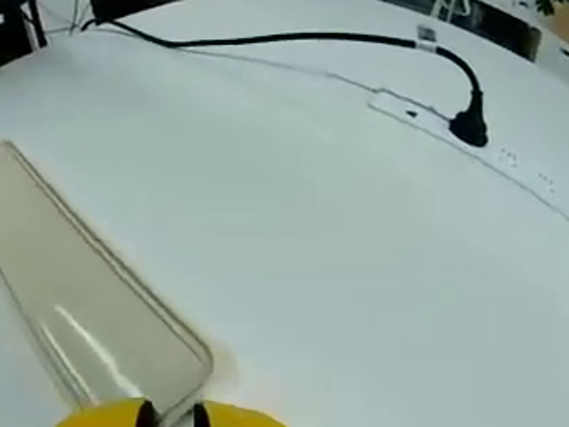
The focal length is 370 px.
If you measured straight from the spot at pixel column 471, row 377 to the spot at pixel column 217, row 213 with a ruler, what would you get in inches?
5.9
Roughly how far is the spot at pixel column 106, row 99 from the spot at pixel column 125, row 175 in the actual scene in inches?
4.7
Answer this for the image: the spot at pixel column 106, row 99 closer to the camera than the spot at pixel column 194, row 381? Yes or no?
No
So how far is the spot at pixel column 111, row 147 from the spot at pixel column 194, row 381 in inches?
6.7
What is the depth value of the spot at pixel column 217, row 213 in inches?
7.3
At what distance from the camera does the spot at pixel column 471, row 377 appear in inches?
5.3
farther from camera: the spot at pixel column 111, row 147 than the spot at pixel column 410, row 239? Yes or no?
Yes
